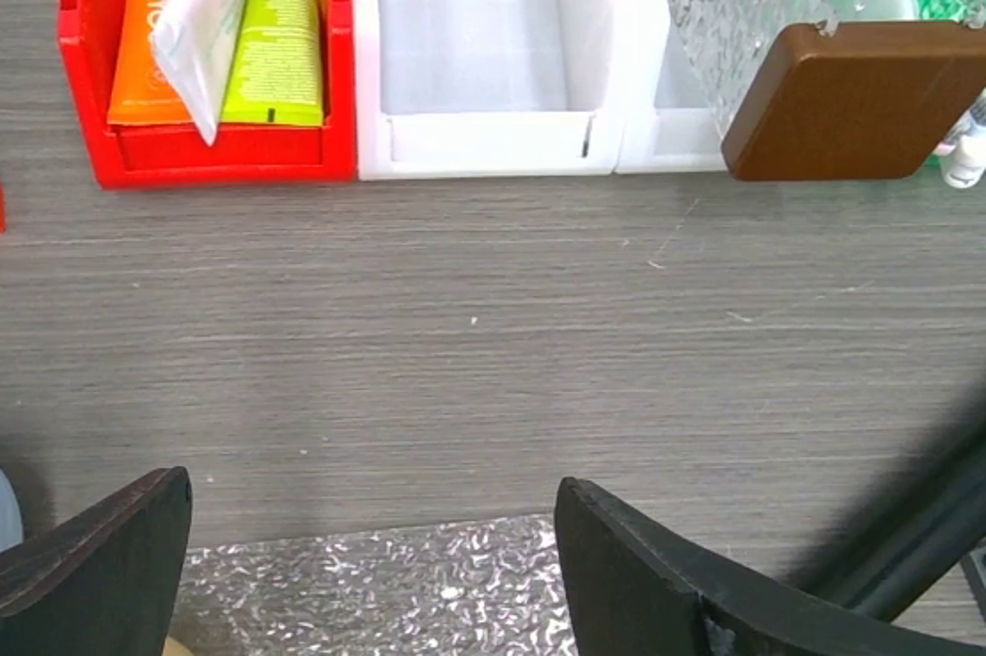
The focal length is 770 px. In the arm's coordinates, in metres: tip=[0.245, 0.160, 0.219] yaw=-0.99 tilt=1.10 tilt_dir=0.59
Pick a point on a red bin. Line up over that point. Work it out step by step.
Red bin: pixel (211, 151)
Going straight down, the gripper lands at: (384, 545)
Offset right in the picture ≈ -0.077 m
Offset up in the picture ≈ 0.173 m
Picture right, in the arm's axes = (cos(yaw), sin(yaw)) = (cos(-0.99), sin(-0.99)) = (0.549, -0.836)
Picture up, in the arm's axes = (-sin(yaw), cos(yaw)) = (0.836, 0.549)
Move = offset right * picture right + offset up * picture up = -0.077 * (0.549, -0.836) + 0.173 * (0.836, 0.549) = (0.102, 0.159) m
Target = tip + move = (0.245, 0.160) + (0.102, 0.159) = (0.347, 0.319) m
Distance to move = sqrt(0.102^2 + 0.159^2) = 0.189 m
Lined up to begin with (within 0.02 m)? 0.189 >= 0.02, so no
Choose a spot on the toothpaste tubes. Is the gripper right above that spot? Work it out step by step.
Toothpaste tubes: pixel (273, 45)
Going straight down, the gripper lands at: (384, 545)
Offset right in the picture ≈ -0.049 m
Offset up in the picture ≈ 0.222 m
Picture right, in the arm's axes = (cos(yaw), sin(yaw)) = (cos(-0.99), sin(-0.99)) = (0.549, -0.836)
Picture up, in the arm's axes = (-sin(yaw), cos(yaw)) = (0.836, 0.549)
Move = offset right * picture right + offset up * picture up = -0.049 * (0.549, -0.836) + 0.222 * (0.836, 0.549) = (0.159, 0.163) m
Target = tip + move = (0.245, 0.160) + (0.159, 0.163) = (0.404, 0.323) m
Distance to move = sqrt(0.159^2 + 0.163^2) = 0.228 m
Lined up (within 0.02 m)? 0.228 >= 0.02, so no
